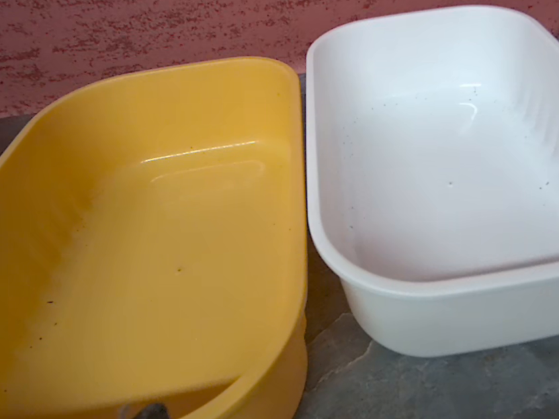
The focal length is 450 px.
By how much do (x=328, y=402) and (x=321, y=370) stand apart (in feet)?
0.047

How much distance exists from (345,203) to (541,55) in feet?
0.529

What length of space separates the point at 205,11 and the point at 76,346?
11.67 inches

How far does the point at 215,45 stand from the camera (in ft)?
1.512

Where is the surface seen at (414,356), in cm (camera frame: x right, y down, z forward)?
(6.4, 6.4, 20.9)

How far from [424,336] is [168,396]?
119 millimetres

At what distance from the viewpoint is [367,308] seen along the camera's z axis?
0.180 m

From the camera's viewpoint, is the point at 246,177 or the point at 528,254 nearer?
the point at 528,254

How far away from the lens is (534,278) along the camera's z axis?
0.480ft

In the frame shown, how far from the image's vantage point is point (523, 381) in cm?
18.7

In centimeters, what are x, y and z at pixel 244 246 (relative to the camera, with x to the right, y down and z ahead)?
(-1.8, 2.0, 28.5)

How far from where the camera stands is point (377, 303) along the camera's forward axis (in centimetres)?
17.2

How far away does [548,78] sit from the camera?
10.24 inches

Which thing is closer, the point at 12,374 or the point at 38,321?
the point at 12,374

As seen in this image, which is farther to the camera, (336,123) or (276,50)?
(276,50)

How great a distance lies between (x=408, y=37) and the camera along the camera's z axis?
13.05 inches

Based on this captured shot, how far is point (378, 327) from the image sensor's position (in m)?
0.188

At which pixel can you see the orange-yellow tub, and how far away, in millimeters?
(64, 270), 301 millimeters
